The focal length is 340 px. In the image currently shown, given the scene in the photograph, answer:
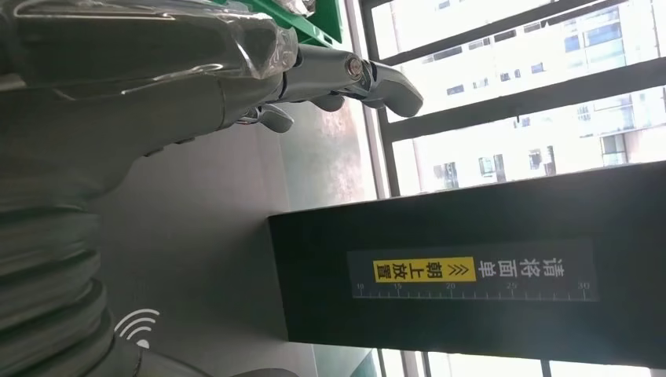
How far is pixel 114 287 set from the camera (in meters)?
0.227

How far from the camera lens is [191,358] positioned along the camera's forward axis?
27.5 cm
